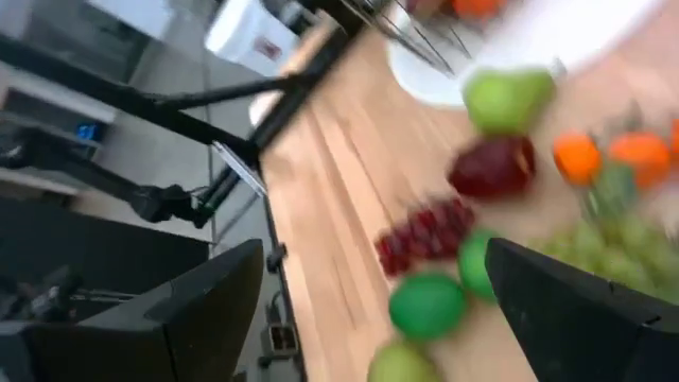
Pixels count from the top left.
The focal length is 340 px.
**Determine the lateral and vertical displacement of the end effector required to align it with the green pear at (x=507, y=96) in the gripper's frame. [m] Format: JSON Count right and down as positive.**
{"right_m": 0.150, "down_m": -0.027}

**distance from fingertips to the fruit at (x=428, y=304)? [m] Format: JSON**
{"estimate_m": 0.252}

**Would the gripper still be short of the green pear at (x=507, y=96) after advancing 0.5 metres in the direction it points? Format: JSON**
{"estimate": false}

